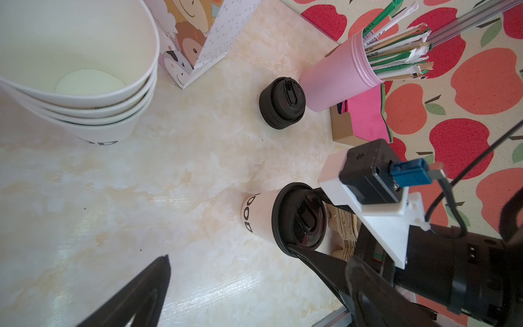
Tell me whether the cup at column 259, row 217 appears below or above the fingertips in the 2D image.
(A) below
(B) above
(B)
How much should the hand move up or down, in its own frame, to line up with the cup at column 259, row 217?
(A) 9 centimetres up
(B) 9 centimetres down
(B)
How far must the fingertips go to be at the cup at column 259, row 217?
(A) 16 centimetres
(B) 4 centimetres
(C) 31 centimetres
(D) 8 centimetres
(A)
